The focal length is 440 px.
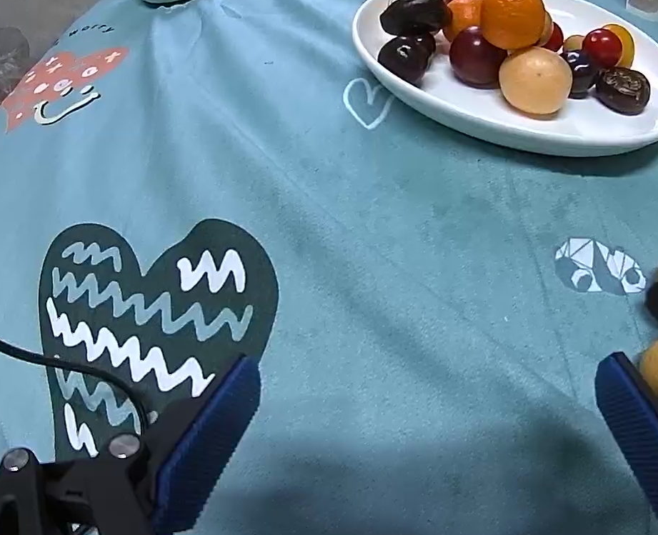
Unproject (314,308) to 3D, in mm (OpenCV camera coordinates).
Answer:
(-6, 18, 190)

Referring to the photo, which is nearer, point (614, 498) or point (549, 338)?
point (614, 498)

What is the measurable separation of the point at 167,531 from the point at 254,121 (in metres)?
0.248

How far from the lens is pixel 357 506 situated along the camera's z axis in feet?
0.467

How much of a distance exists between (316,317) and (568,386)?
11.0cm

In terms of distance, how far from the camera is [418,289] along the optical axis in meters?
0.190

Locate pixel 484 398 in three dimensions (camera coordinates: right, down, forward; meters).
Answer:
(0.058, 0.052, 0.157)

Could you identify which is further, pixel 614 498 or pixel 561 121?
pixel 561 121

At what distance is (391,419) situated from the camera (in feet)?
0.521

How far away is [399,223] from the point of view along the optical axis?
0.214 m

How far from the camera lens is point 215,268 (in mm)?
208

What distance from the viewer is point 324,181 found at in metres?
0.235

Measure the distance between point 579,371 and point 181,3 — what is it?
545 millimetres

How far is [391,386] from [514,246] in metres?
0.092

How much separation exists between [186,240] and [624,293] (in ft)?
0.720

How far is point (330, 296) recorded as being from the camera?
0.631 feet

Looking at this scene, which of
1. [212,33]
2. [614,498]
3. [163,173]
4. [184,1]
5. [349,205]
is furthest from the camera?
[184,1]

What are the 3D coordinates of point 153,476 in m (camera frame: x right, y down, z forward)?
(-0.036, 0.041, 0.075)

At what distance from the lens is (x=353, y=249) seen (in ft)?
0.675

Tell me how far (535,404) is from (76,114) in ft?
1.237

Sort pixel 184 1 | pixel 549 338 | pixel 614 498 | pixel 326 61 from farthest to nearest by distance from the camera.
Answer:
pixel 184 1
pixel 326 61
pixel 549 338
pixel 614 498

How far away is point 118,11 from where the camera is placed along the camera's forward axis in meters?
0.446
